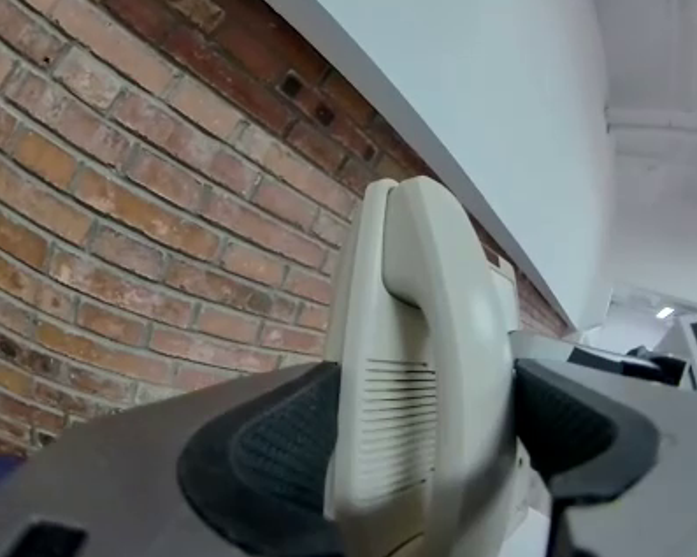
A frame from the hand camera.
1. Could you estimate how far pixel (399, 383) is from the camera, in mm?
92 millimeters
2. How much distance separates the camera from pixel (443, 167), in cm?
51.0 centimeters
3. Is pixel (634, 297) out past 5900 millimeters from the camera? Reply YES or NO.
NO
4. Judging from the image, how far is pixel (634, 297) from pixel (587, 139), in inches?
170.4 inches
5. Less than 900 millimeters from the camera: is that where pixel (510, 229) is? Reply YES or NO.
YES
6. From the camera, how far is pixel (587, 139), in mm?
900 millimeters
